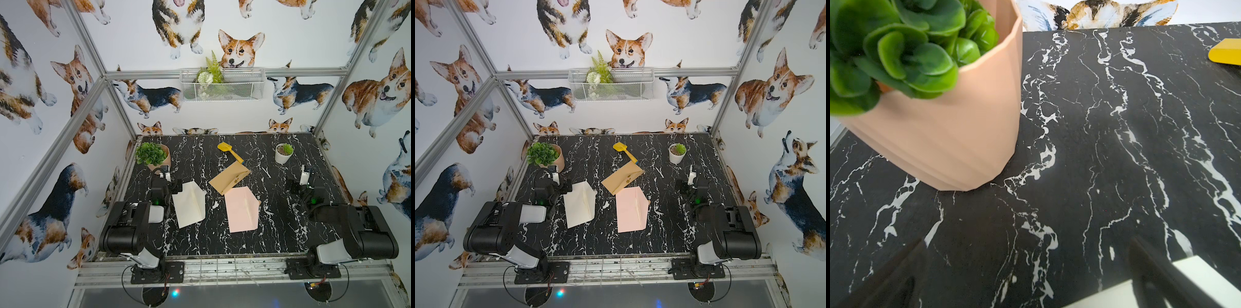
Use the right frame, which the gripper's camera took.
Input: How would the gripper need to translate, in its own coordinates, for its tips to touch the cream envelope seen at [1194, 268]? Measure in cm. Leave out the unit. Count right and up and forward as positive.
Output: [11.3, -5.3, 2.3]
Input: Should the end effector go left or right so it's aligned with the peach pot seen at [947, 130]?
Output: left
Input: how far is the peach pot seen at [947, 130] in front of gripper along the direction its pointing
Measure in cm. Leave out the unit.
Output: 4.0
